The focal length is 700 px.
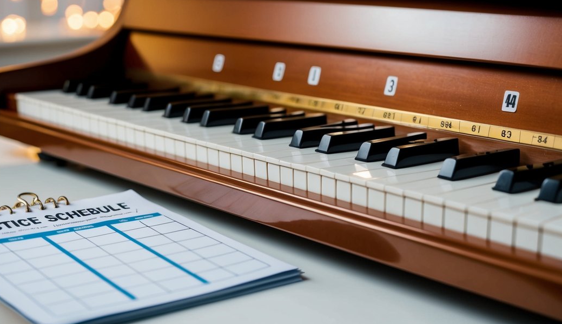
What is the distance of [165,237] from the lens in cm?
105

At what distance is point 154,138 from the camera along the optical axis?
130 centimetres

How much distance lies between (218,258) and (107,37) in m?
1.11

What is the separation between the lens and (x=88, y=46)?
1.87 meters

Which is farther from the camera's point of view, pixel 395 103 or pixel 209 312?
pixel 395 103

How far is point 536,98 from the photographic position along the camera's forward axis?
110cm

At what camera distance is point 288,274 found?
37.4 inches

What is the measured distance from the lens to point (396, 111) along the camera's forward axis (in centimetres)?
129

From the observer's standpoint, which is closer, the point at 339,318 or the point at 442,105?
the point at 339,318

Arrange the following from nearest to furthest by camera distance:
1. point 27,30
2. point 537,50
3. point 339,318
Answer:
point 339,318 → point 537,50 → point 27,30

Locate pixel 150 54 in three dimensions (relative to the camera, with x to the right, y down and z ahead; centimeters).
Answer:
(-35, -29, 185)

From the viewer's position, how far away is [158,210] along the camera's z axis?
118 centimetres

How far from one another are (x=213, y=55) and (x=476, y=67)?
709mm

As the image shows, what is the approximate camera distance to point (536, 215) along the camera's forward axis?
793 millimetres

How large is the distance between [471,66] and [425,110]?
0.11m

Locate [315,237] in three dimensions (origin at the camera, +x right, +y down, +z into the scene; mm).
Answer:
(49, 106, 989)

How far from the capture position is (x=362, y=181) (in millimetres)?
939

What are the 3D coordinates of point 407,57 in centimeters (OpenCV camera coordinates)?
(23, -19, 131)

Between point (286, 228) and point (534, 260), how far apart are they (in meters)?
0.38

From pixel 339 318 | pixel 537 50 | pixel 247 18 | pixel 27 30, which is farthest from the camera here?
pixel 27 30

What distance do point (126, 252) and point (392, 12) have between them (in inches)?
26.4

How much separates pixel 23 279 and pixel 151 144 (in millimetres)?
466

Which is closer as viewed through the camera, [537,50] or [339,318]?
[339,318]
